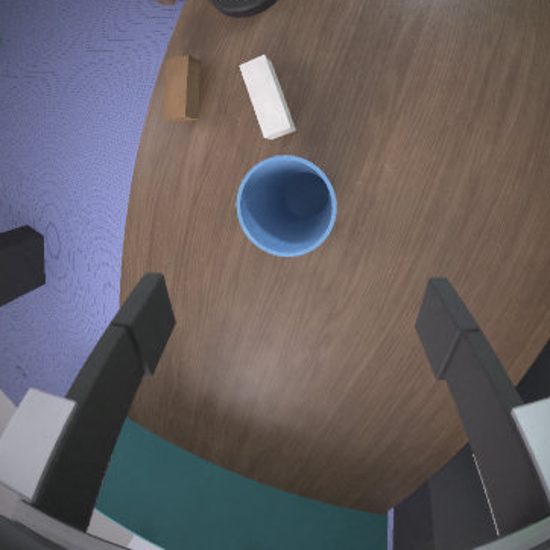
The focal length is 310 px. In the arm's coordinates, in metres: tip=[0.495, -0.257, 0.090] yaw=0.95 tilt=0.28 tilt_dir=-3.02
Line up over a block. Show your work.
Block: pixel (268, 97)
Where the gripper would land: (329, 231)
Error right in the image ≈ -0.069 m
Error up in the image ≈ 0.113 m
Image right, in the arm's axes = (cos(yaw), sin(yaw)) = (cos(0.95), sin(0.95)) = (0.582, 0.813)
Image up, in the arm's axes = (-sin(yaw), cos(yaw)) = (-0.813, 0.582)
Move = error right × image right + error up × image up = -0.069 × (0.582, 0.813) + 0.113 × (-0.813, 0.582) = (-0.132, 0.010) m
Target = tip + move = (0.495, -0.257) + (-0.132, 0.010) = (0.363, -0.247) m
Length of the move = √((-0.132)² + 0.010²) = 0.132 m
Lined up already (within 0.02 m)? 0.132 ≥ 0.02, so no
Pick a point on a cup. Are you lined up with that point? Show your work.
Cup: pixel (286, 205)
Where the gripper would land: (329, 231)
Error right in the image ≈ -0.053 m
Error up in the image ≈ 0.004 m
Image right, in the arm's axes = (cos(yaw), sin(yaw)) = (cos(0.95), sin(0.95)) = (0.582, 0.813)
Image up, in the arm's axes = (-sin(yaw), cos(yaw)) = (-0.813, 0.582)
Move = error right × image right + error up × image up = -0.053 × (0.582, 0.813) + 0.004 × (-0.813, 0.582) = (-0.034, -0.041) m
Target = tip + move = (0.495, -0.257) + (-0.034, -0.041) = (0.461, -0.298) m
Length of the move = √((-0.034)² + (-0.041)²) = 0.053 m
Lined up (within 0.02 m)? 0.053 ≥ 0.02, so no
